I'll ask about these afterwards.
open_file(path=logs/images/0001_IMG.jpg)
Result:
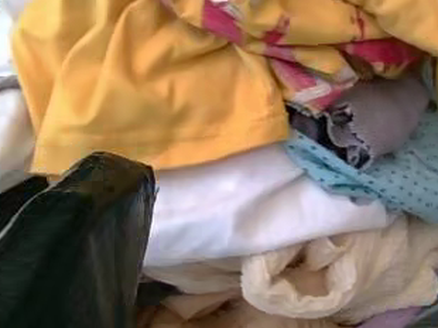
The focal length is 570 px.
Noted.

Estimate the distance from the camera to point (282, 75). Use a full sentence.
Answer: The range from the camera to point (282, 75) is 28 centimeters.
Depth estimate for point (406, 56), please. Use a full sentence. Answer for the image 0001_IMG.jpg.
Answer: The z-distance from the camera to point (406, 56) is 28 centimeters.
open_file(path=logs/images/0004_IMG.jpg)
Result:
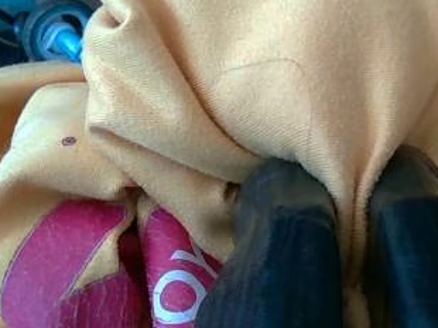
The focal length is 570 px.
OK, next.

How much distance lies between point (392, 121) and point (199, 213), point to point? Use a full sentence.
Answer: The estimated distance from point (199, 213) to point (392, 121) is 4 centimeters.
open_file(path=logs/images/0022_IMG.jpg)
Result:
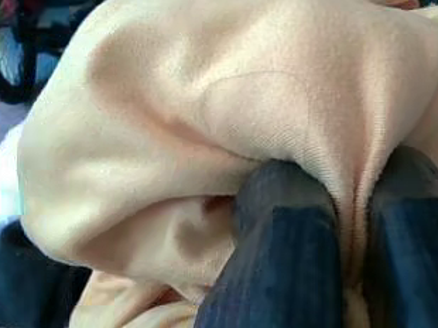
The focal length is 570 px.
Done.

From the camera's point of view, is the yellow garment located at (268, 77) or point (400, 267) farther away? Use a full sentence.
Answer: Ranking point (400, 267) and the yellow garment located at (268, 77) by depth, the farther comes out as the yellow garment located at (268, 77).
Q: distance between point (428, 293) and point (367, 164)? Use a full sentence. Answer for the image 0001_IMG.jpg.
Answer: The direct distance between point (428, 293) and point (367, 164) works out to 9 centimeters.
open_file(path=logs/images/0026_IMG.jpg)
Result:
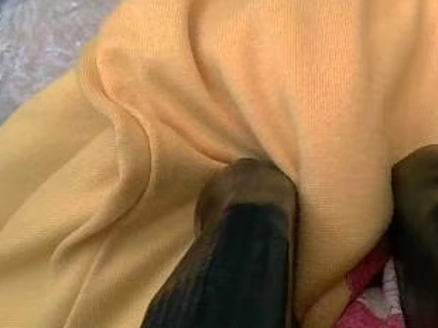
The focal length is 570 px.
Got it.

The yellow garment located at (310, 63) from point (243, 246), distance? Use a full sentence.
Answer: distance from the yellow garment located at (310, 63) to point (243, 246) is roughly 4 centimeters
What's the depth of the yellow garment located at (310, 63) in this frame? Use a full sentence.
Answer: The range from the camera to the yellow garment located at (310, 63) is 9 centimeters.
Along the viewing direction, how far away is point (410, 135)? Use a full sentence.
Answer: The range from the camera to point (410, 135) is 10 centimeters.
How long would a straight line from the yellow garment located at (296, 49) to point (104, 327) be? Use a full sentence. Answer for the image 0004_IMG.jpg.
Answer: The real-world distance between the yellow garment located at (296, 49) and point (104, 327) is approximately 5 centimeters.
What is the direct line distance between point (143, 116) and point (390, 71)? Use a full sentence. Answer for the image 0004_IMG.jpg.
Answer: Point (143, 116) and point (390, 71) sit about 4 centimeters from each other.
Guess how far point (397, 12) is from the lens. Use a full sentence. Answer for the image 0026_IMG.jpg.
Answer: The picture puts point (397, 12) at a depth of 11 centimeters.
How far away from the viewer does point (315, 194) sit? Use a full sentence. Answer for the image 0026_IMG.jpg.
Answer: From the lens, point (315, 194) is about 9 centimeters away.
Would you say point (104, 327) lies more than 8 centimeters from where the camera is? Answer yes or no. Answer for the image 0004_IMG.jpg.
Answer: Yes.
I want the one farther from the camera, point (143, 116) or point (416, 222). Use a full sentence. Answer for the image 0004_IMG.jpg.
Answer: Of point (143, 116) and point (416, 222), the camera is farther from point (143, 116).
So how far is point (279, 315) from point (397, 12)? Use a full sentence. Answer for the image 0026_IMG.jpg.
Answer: The straight-line distance between point (279, 315) and point (397, 12) is 7 centimeters.
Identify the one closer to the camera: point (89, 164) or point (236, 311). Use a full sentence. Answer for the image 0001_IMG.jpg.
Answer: From the camera's viewpoint, the closer of point (89, 164) and point (236, 311) is point (89, 164).
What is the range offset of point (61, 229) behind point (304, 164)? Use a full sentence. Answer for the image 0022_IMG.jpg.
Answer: The range offset of point (61, 229) beyond point (304, 164) is 3 centimeters.
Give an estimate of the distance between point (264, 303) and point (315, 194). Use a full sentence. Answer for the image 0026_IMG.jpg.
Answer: The distance of point (264, 303) from point (315, 194) is about 3 centimeters.
